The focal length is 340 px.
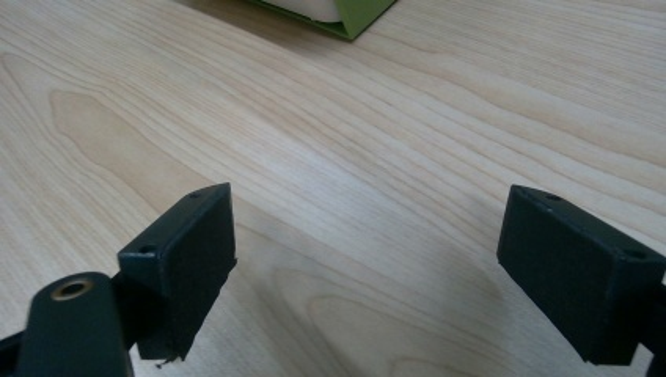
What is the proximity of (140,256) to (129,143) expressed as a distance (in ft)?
0.360

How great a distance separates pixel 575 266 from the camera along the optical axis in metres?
0.068

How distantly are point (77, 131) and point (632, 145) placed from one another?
23.5cm

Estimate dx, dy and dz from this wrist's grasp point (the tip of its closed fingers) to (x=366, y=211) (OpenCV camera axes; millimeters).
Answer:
(3, 2, 10)

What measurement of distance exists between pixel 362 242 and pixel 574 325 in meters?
0.062

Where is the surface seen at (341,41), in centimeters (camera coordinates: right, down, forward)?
(0.5, -7.7, 17.9)

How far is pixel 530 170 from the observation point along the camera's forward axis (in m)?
0.127

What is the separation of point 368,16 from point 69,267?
0.170m

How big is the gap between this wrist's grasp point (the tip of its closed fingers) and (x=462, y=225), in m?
0.036

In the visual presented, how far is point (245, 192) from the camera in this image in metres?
0.131

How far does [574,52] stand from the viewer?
162 mm

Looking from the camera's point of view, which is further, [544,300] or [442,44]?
[442,44]

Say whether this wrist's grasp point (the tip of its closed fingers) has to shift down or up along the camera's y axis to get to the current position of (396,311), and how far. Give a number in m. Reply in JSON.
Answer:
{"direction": "down", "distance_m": 0.031}

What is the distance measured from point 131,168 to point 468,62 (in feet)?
0.525

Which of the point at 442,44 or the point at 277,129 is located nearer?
the point at 277,129

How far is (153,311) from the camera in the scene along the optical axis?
0.063 metres

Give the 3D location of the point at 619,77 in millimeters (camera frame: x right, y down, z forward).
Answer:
(127, -49, 150)

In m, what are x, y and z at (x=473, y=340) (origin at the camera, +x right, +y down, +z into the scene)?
(0.040, 0.044, 0.097)

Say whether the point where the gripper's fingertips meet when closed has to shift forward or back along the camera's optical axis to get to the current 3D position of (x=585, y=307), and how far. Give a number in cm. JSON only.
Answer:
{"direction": "back", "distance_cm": 4.7}

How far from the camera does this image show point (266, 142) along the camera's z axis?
144 millimetres

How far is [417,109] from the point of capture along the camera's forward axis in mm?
149

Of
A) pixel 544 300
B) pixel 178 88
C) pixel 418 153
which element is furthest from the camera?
pixel 178 88

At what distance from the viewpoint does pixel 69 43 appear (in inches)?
7.82

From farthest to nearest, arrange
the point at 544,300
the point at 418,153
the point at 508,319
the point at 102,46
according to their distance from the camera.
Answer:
the point at 102,46 → the point at 418,153 → the point at 508,319 → the point at 544,300

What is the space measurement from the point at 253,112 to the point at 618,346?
0.143m

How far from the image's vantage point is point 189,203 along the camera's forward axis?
81 mm
